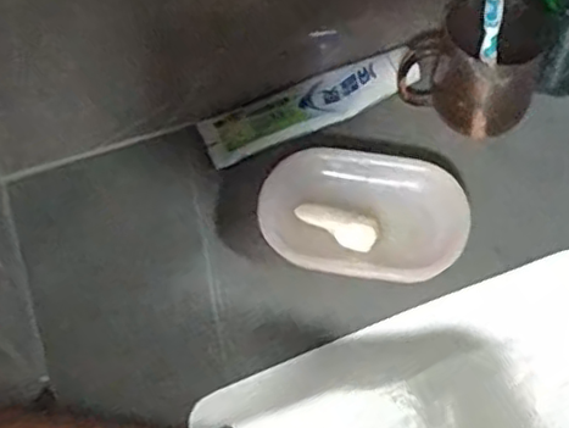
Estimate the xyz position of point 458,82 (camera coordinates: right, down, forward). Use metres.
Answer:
(0.141, -0.107, 0.617)

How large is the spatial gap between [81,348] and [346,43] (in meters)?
0.337

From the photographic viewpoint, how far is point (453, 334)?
0.613m

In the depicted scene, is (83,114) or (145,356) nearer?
(145,356)

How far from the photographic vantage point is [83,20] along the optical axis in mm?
591

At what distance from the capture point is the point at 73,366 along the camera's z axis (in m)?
0.572

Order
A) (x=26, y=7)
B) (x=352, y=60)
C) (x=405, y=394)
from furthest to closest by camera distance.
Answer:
(x=352, y=60) > (x=405, y=394) > (x=26, y=7)

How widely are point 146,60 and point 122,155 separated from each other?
9.1 cm

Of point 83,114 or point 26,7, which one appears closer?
point 26,7

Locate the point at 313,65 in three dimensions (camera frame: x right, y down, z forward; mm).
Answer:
(27, -133, 694)

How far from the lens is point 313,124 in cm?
67.5

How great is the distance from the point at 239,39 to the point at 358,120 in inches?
4.81

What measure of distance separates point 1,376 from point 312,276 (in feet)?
0.725

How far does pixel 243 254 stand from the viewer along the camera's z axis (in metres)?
0.618

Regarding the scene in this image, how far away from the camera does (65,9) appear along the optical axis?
57.9 centimetres

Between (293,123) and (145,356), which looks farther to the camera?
(293,123)

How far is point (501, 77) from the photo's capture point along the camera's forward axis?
23.07 inches

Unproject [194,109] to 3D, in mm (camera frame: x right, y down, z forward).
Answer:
(-77, -91, 688)

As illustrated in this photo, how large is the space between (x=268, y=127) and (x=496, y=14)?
0.697 feet

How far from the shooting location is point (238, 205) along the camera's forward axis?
64.4 cm

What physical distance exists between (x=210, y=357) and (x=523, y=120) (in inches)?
13.11

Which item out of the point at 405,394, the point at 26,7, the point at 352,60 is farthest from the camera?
the point at 352,60

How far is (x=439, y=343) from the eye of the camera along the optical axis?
61.3cm
